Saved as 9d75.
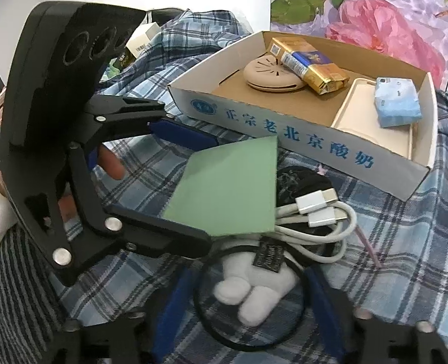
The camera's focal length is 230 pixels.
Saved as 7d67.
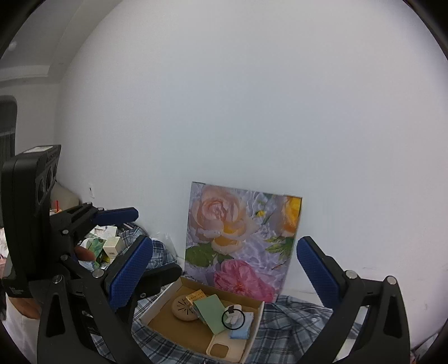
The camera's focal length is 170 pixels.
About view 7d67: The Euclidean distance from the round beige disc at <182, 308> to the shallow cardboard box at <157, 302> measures 0.062 metres.
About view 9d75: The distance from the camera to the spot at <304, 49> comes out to 0.215 metres.
